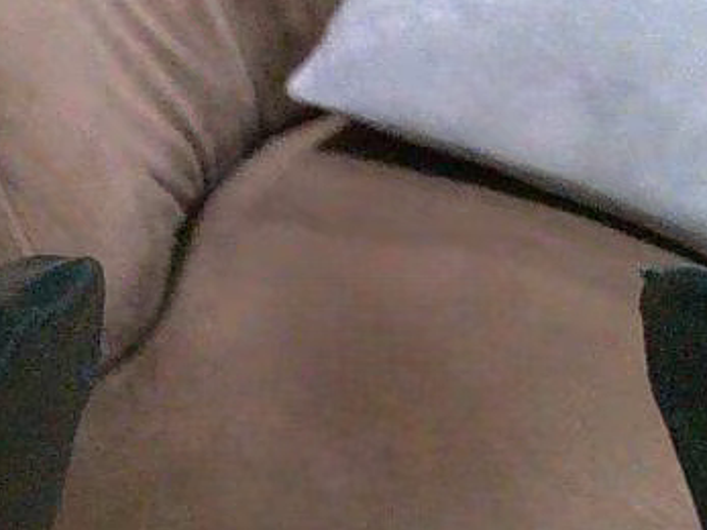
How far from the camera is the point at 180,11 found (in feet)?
1.858

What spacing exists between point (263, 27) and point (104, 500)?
35.7cm

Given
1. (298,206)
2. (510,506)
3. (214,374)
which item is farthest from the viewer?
(298,206)

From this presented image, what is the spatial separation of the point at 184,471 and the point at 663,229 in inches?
13.18

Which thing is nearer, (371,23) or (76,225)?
(76,225)

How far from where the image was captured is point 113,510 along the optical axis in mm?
494

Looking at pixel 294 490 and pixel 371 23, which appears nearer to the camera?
pixel 294 490

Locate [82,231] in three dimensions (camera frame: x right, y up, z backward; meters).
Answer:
(-0.157, 0.019, -0.473)

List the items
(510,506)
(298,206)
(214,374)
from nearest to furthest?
(510,506) < (214,374) < (298,206)

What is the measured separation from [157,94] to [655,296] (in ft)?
1.635

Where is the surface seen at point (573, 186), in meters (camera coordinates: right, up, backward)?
(0.144, 0.052, -0.552)

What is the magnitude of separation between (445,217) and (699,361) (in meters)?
0.512

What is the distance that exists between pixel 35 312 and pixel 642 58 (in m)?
0.508

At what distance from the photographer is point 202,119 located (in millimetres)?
609

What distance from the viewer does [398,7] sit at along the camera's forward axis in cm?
56.0

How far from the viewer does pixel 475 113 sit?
549 mm

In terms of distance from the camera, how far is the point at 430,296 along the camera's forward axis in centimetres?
55.0

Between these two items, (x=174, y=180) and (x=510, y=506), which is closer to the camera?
(x=510, y=506)

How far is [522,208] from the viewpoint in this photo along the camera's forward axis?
1.975ft

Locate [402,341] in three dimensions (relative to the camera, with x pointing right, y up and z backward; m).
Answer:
(0.030, -0.048, -0.527)

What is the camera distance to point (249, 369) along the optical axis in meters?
0.529

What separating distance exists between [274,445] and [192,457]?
1.98 inches

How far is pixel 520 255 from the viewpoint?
0.571 m
